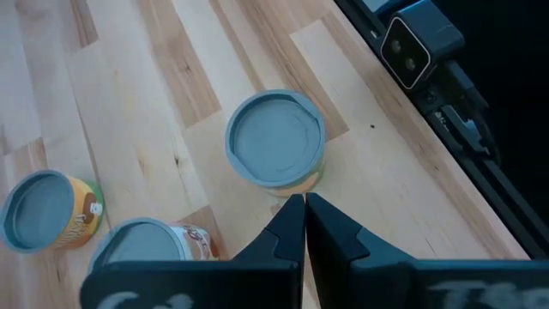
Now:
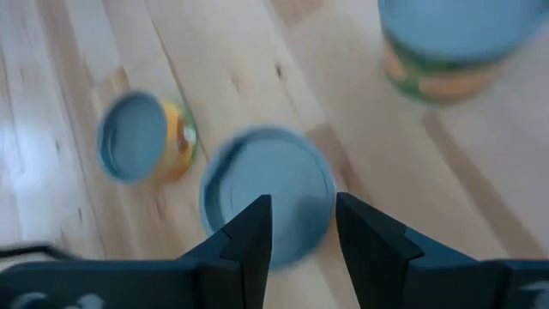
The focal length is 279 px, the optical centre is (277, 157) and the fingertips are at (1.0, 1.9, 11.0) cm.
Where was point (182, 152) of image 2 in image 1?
[86, 223]
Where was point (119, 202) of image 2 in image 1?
[17, 271]
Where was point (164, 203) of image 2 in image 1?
[64, 267]
